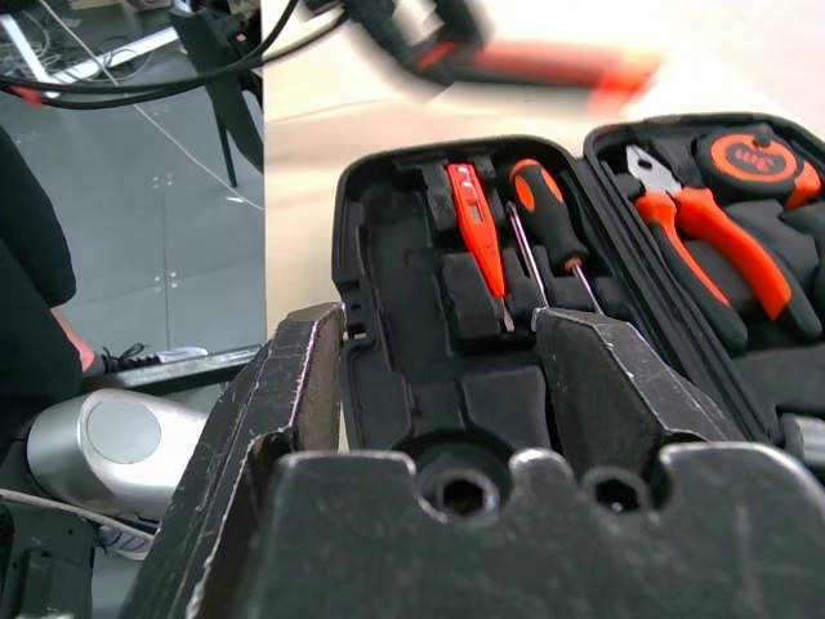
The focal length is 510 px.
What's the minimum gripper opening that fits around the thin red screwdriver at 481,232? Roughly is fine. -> 0.02 meters.
